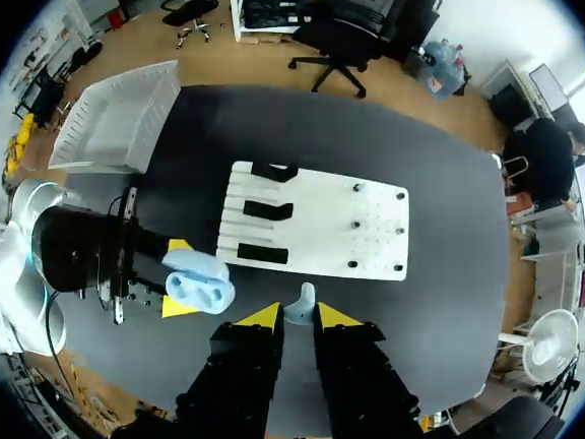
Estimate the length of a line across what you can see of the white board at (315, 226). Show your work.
True span ≈ 15.6 cm
Edge pixels: (309, 273), (323, 172)
Span in pixels = √((323 - 309)² + (273 - 172)²) = 102 px
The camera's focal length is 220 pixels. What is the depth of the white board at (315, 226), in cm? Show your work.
Distance from the camera = focal length · true span / span in pixels = 220 · 15.6 / 102 = 33.6 cm
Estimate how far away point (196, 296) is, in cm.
13.1
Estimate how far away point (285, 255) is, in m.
0.269
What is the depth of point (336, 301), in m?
0.307
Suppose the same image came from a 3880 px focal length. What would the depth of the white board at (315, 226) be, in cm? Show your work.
Distance from the camera = focal length · true span / span in pixels = 3880 · 15.6 / 102 = 593.4 cm
